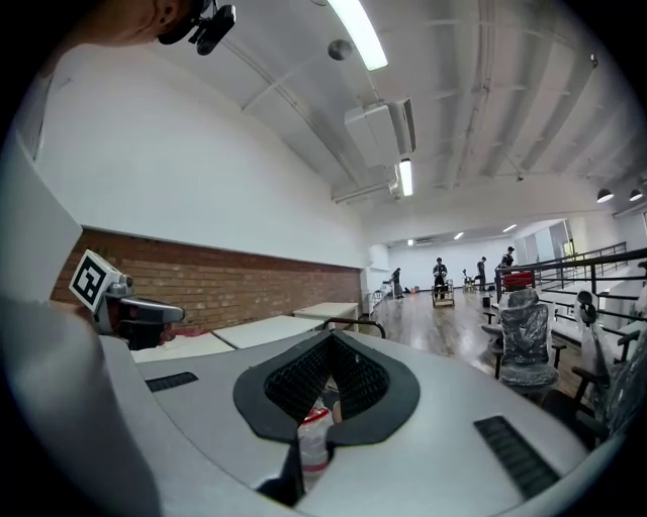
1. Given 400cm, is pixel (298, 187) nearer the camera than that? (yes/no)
Yes
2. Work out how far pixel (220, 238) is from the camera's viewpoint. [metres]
1.078m
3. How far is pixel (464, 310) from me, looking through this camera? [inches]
121.2in
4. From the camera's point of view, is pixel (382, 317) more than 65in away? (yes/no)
Yes
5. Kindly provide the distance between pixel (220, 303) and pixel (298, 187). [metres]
1.766m
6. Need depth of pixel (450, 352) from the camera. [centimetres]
153.2cm
